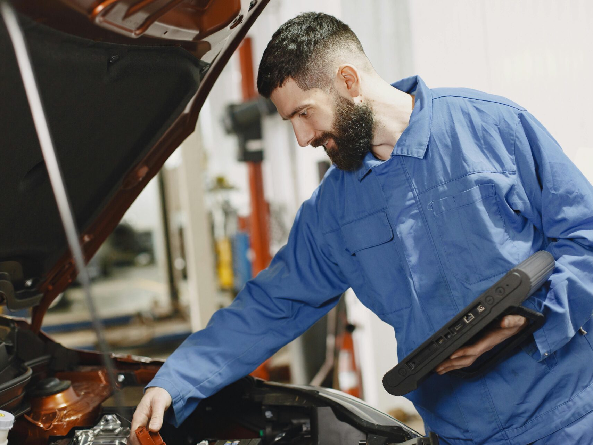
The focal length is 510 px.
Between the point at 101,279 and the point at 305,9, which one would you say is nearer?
the point at 305,9

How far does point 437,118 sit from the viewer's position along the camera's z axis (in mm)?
1188

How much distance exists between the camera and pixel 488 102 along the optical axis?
1162 mm

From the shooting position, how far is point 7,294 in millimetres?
1200

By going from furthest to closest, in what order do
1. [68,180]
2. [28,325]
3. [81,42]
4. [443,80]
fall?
[443,80]
[28,325]
[68,180]
[81,42]

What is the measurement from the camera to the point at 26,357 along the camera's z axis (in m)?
1.29

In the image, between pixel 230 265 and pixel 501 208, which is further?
pixel 230 265

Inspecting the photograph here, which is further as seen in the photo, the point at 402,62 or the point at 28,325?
the point at 402,62

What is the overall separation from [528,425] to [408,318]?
33 cm

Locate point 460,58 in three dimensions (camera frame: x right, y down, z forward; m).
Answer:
(0.63, -0.63, 1.95)

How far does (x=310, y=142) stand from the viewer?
1287 mm

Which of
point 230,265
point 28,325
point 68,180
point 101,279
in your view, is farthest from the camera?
point 101,279

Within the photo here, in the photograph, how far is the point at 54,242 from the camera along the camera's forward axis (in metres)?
1.29

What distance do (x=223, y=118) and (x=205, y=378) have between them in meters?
2.71

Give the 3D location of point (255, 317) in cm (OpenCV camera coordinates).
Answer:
(-11, 25, 132)

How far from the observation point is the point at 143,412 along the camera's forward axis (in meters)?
1.08

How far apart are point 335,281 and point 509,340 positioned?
47 cm

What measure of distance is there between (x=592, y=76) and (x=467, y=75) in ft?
1.57

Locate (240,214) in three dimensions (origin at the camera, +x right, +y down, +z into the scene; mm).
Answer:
(-674, -99, 6153)

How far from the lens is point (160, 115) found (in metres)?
1.16

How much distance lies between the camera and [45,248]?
1.28m

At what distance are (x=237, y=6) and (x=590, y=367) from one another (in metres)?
1.05

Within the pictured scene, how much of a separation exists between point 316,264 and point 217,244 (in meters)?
4.40
